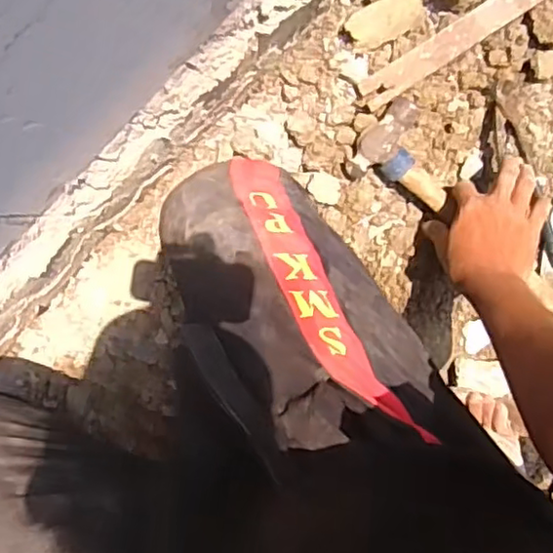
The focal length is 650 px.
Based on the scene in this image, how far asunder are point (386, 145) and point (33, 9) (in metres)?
0.415

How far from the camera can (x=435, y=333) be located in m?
0.741

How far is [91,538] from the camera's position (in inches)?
19.91

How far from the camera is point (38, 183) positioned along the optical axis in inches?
19.94

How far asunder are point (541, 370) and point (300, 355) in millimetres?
175

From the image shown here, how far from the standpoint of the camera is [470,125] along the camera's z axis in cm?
72.2

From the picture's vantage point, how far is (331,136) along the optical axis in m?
0.701

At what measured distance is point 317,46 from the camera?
0.678 meters

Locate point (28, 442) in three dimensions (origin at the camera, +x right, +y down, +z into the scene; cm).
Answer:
(-19.5, 13.1, 53.3)

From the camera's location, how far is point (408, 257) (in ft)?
2.374

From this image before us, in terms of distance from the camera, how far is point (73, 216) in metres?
0.585

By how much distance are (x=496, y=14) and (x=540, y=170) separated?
0.184m

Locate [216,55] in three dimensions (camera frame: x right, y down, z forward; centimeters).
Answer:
(-4.9, -18.4, 54.0)

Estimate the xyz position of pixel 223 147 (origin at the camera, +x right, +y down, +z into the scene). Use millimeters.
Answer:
(-55, -140, 704)

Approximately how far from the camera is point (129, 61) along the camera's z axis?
458 mm

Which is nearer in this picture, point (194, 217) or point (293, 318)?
point (293, 318)

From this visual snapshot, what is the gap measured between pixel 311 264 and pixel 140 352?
31.2 centimetres

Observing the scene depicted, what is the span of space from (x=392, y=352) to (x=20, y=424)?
306 millimetres

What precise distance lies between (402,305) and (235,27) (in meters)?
0.356

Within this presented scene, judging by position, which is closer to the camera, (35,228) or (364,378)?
(364,378)
